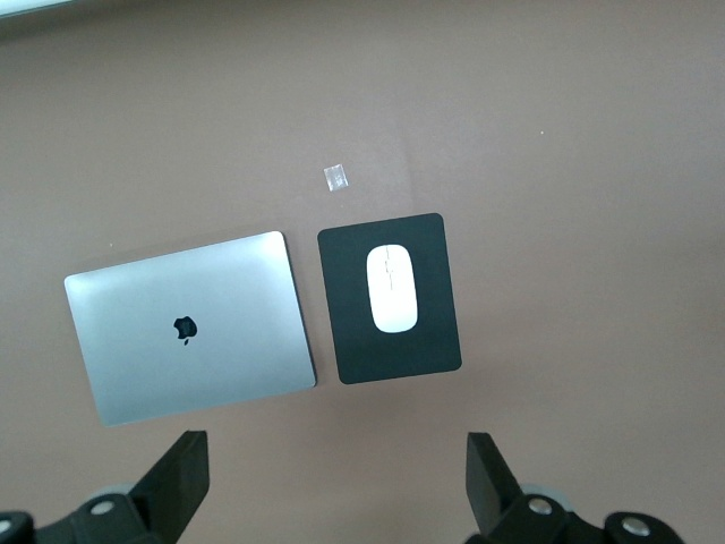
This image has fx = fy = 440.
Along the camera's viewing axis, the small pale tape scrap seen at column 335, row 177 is 56.2 centimeters out.
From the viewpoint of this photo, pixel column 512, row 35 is 53.6 centimeters away.
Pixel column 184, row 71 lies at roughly 55.8 centimeters from the camera.
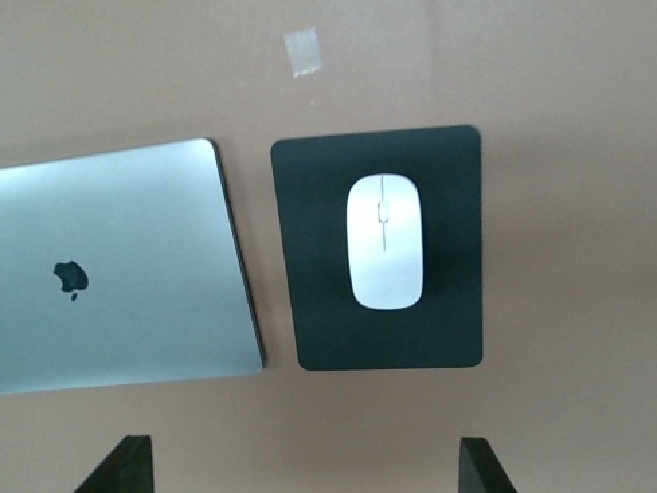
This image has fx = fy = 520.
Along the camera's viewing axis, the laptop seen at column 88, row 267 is 45.6 centimeters out.
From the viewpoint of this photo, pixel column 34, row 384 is 50.9 centimeters away.
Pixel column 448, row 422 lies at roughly 47.2 centimeters from the camera.
